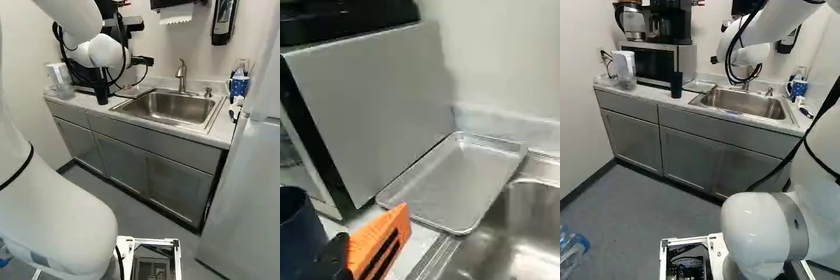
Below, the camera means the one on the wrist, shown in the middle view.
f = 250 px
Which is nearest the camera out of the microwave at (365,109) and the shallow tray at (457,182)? the microwave
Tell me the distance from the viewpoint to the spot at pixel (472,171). Depth: 62 cm.
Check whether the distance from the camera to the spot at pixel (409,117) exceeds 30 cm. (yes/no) Yes
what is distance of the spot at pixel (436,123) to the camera I'd say 69 cm.
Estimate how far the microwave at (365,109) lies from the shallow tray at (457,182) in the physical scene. roughly 25 cm
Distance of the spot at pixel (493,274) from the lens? Roughly 56 cm.
